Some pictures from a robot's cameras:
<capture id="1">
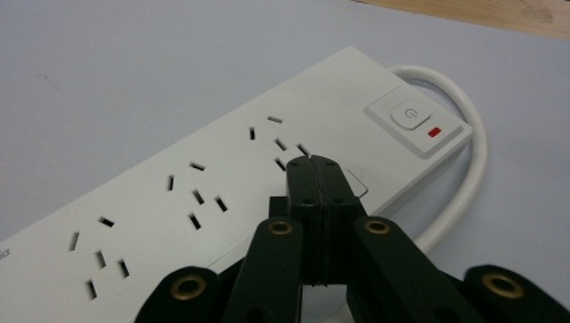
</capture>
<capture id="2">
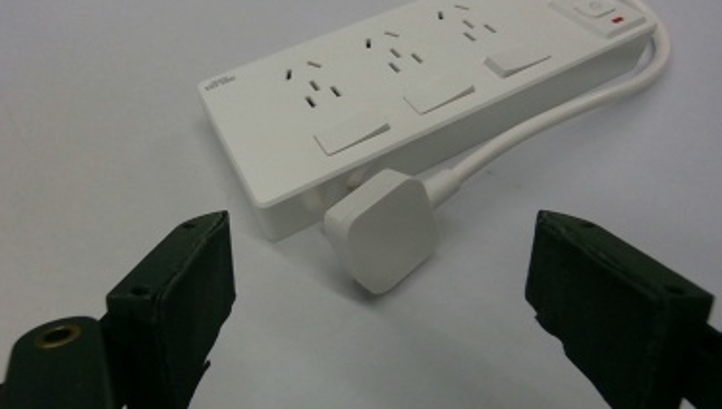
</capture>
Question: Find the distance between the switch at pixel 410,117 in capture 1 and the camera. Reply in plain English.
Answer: Depth: 5.5 inches.

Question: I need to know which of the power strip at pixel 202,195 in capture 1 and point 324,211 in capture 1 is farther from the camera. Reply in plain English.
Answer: The power strip at pixel 202,195 in capture 1 is farther.

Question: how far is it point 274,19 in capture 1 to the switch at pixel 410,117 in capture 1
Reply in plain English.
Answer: About 6.2 inches, straight-line.

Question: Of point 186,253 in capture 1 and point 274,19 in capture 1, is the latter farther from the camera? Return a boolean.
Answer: true

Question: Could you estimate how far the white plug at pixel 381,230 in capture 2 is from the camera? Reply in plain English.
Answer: It's roughly 5.7 inches from the lens.

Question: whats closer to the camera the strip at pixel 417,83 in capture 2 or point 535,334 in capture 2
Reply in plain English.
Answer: Point 535,334 in capture 2, I think.

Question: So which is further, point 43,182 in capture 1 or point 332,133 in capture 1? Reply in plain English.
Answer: point 43,182 in capture 1

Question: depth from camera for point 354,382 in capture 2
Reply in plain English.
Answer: Somewhere near 5.6 inches.

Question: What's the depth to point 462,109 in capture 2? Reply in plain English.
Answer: Looks like 7.2 inches.

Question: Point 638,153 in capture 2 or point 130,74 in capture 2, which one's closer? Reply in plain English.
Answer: It looks like point 638,153 in capture 2 is nearer.

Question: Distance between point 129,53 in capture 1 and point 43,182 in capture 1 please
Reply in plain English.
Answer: I get 4.6 inches.

